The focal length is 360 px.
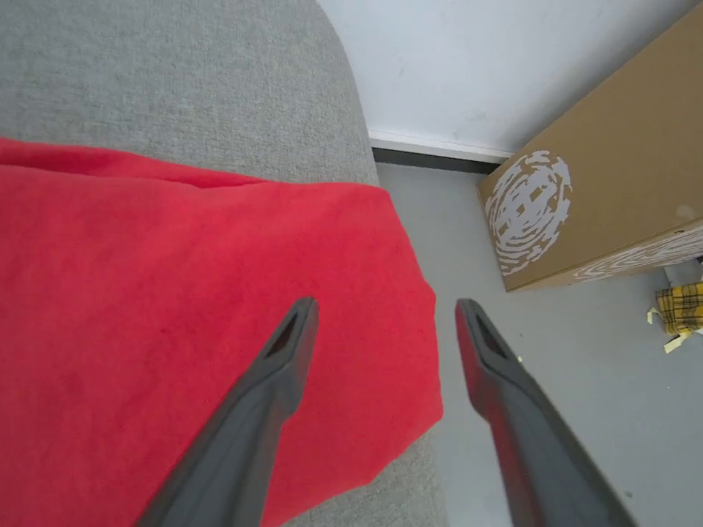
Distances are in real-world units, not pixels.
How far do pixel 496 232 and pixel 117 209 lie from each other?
2.243 ft

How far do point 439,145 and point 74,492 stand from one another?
0.721 m

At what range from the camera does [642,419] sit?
686 millimetres

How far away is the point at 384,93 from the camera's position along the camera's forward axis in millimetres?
565

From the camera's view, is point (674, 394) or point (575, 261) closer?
point (575, 261)

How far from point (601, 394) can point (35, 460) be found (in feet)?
2.780

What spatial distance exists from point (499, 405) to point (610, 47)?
2.182 feet

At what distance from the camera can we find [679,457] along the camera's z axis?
26.94 inches

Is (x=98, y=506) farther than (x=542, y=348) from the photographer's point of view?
No

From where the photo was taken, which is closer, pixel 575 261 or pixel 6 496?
pixel 6 496

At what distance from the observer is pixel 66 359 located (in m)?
0.124

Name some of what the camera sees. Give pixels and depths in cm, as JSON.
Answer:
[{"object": "grey floor", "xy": [615, 410], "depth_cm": 67.4}, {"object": "red cloth", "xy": [140, 308], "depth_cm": 13.7}, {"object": "cardboard box", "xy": [652, 146], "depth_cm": 43.9}]

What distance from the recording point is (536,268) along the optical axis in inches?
24.46

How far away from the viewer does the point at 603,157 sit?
50.4 centimetres

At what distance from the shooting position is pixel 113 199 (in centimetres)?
14.2

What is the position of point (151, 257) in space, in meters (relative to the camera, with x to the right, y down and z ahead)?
(-0.075, -0.002, 0.142)

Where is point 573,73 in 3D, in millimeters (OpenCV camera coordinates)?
(360, -311, 550)

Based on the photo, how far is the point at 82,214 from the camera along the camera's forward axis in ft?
0.446
